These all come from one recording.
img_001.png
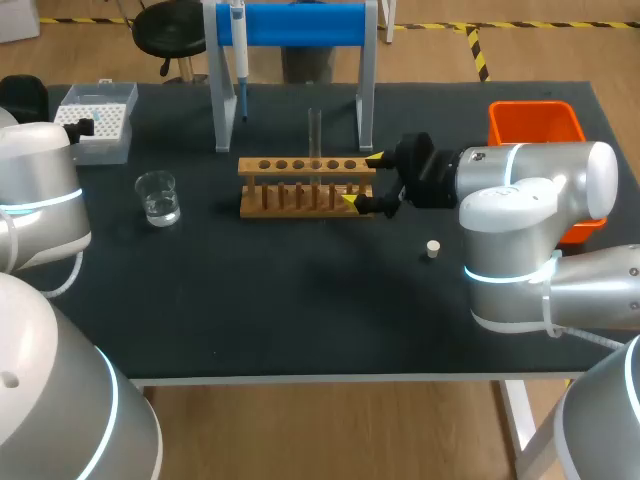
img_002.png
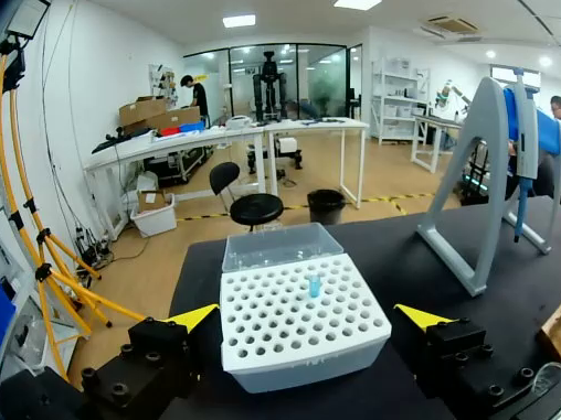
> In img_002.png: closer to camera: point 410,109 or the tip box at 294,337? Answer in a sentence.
Between point 410,109 and the tip box at 294,337, the one more in the foreground is the tip box at 294,337.
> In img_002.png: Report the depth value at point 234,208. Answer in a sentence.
The distance between the camera and point 234,208 comes out to 1.37 m.
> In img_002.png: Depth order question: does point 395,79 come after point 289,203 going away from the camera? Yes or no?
yes
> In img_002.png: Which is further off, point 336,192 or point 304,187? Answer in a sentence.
Of the two, point 336,192 and point 304,187, the farther is point 304,187.
